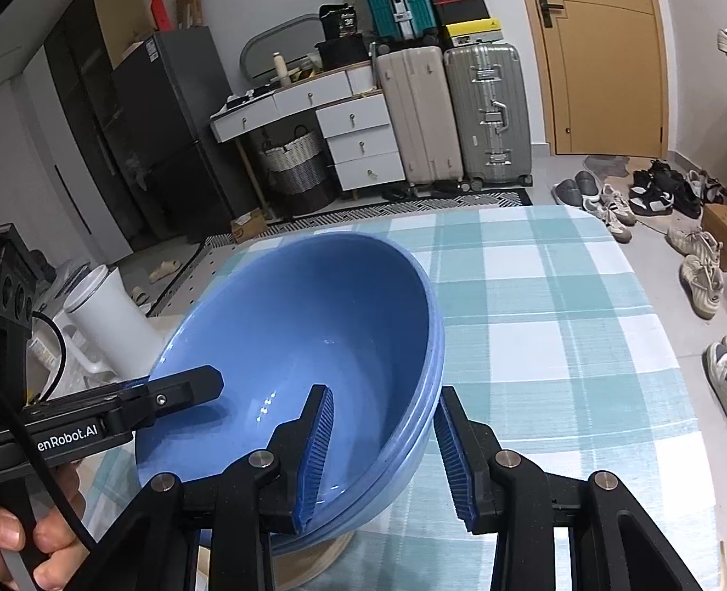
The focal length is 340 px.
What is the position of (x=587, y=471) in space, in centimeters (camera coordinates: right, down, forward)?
(19.0, 14.9, 21.0)

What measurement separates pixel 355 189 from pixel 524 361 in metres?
1.83

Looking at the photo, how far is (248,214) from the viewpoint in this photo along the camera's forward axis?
217.7cm

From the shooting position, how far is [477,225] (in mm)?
546

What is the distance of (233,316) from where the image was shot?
0.707 feet

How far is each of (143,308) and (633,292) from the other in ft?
7.82

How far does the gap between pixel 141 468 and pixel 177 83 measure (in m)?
2.35

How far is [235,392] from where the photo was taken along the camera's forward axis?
0.20 metres

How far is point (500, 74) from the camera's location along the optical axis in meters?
1.30

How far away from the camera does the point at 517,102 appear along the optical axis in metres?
1.37

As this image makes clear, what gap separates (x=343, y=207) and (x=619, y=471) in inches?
78.69

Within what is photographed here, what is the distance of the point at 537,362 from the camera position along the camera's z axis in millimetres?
314

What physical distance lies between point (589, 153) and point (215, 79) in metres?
2.78

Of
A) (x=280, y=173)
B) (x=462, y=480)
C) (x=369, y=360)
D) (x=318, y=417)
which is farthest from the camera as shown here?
(x=280, y=173)

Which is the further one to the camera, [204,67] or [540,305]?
[204,67]

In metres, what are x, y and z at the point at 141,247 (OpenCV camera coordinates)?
(-2.202, -0.495, 2.781)

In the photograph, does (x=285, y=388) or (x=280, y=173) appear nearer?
(x=285, y=388)

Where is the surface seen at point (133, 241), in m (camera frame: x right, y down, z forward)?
(-2.314, -0.562, 2.757)

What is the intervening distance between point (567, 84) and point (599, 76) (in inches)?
11.12

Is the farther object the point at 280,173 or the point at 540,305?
the point at 280,173

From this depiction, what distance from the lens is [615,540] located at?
39 mm

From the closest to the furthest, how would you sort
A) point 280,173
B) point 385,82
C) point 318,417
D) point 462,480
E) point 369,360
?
point 462,480 < point 318,417 < point 369,360 < point 385,82 < point 280,173

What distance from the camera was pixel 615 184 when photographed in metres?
1.48
